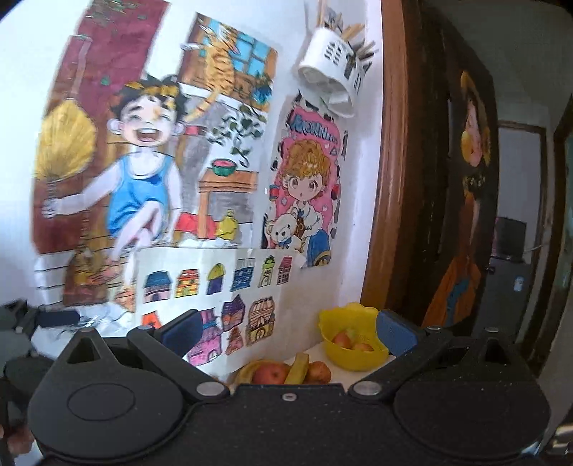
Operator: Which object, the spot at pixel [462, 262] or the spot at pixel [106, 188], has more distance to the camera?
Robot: spot at pixel [462, 262]
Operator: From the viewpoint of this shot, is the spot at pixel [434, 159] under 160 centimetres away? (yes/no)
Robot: Yes.
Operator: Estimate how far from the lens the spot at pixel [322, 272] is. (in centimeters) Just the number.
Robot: 68.6
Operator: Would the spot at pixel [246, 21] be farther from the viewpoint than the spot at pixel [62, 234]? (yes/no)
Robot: Yes.
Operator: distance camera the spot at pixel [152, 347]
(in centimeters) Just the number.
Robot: 7.2
